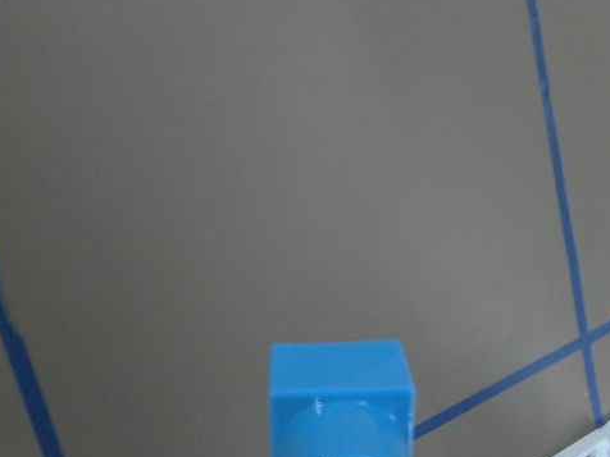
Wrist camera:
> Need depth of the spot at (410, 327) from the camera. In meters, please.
0.423 meters
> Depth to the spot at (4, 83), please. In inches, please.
11.9 inches
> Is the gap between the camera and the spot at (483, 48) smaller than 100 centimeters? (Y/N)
Y
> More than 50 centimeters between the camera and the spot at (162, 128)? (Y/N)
N
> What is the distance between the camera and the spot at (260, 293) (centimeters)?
37.3 centimeters
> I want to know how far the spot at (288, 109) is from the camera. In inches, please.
14.6 inches
